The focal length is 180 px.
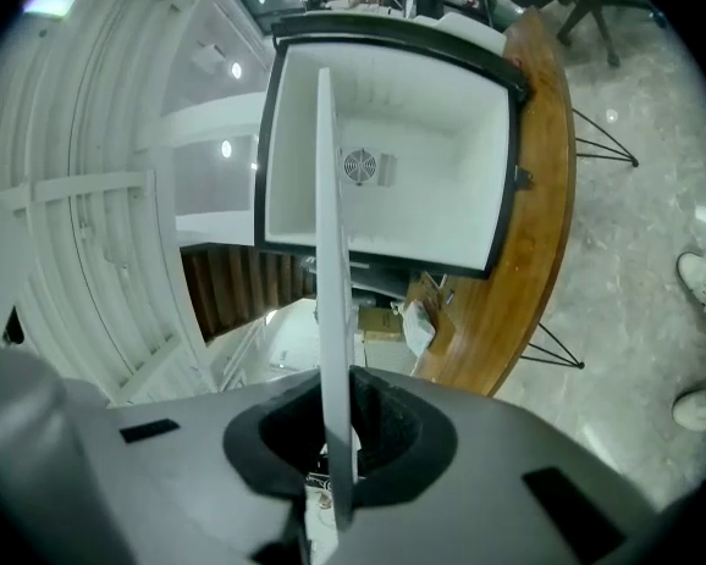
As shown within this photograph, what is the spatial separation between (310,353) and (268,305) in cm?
148.1

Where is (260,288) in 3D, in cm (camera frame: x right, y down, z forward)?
(-136.7, 9.4, 255.5)

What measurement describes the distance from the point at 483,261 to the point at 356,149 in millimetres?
408

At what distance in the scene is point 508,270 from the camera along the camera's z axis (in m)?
0.308

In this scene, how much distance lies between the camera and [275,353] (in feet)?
11.613

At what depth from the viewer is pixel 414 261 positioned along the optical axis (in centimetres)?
32.0

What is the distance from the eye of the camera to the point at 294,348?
3.722 metres

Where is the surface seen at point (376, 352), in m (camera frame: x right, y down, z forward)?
(0.487, 1.407, 3.597)

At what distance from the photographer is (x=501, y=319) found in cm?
31.7

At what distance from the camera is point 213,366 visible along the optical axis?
6.690 ft

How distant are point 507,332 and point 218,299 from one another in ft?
8.944

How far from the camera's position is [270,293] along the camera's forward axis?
9.213 ft

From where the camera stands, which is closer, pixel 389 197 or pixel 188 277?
pixel 389 197

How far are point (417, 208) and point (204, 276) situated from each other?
2389mm

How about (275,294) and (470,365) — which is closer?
(470,365)

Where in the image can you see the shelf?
(332, 251)

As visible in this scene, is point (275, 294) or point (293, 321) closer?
point (275, 294)

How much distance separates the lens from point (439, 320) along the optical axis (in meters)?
0.563
